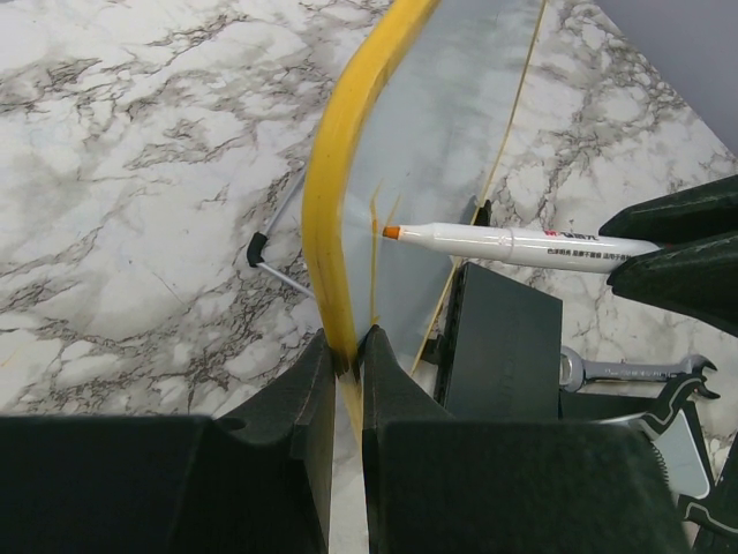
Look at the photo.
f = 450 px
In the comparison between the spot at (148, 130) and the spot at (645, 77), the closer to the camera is the spot at (148, 130).
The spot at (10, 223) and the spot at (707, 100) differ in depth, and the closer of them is the spot at (10, 223).
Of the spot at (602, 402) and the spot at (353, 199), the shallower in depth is the spot at (353, 199).
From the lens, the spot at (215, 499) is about 1.4 inches away.
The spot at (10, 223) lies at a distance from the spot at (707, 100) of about 34.0 inches.
